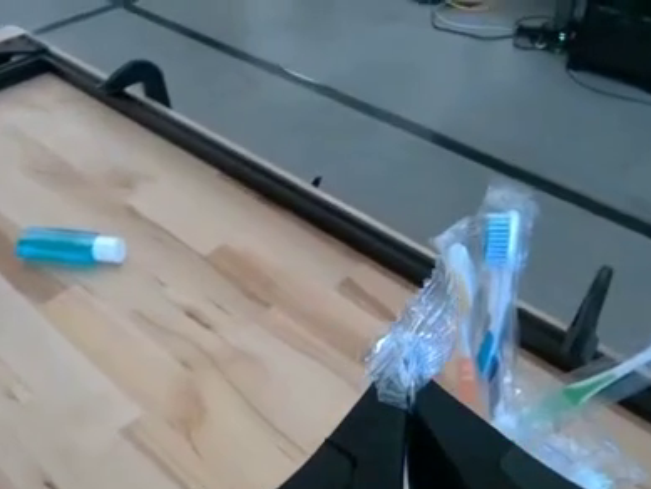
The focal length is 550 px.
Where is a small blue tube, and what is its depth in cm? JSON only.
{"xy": [71, 248], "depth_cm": 47.4}
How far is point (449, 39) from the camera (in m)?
2.880
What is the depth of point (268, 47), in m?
2.809
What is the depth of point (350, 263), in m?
0.490
